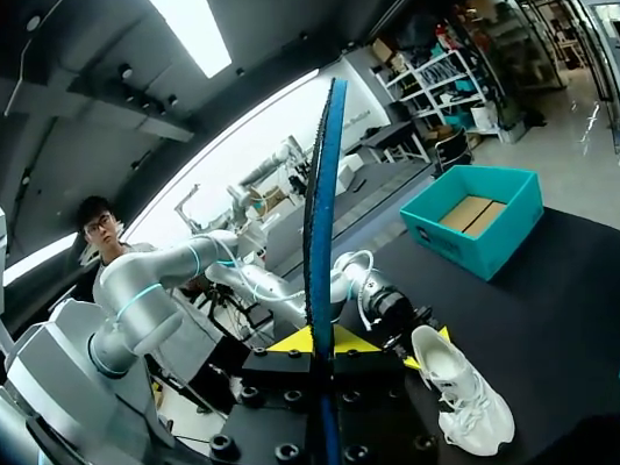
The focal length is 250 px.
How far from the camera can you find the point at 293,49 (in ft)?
12.909

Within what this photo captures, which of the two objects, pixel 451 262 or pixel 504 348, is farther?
pixel 451 262

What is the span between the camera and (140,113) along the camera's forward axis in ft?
7.280

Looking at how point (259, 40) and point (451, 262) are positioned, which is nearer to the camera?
point (451, 262)

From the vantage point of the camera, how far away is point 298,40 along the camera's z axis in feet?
12.661

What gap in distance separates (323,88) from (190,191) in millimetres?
3544

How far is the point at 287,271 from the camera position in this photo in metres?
1.391

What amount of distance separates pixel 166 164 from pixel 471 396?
17.599 feet

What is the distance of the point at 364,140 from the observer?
4.314m

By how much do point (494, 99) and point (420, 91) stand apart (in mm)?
1543

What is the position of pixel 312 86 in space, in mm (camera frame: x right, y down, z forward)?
(5, -2851, 4174)

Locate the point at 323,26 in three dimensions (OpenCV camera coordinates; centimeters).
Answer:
(20.1, -430.2, 373.9)

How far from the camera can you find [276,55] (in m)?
3.941

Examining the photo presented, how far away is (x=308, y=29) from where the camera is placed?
3620 millimetres

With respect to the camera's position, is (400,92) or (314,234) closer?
(314,234)

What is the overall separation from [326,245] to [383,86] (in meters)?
5.275

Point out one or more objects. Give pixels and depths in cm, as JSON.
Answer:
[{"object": "insole", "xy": [321, 242], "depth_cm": 8.9}]

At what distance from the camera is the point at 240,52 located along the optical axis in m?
3.223
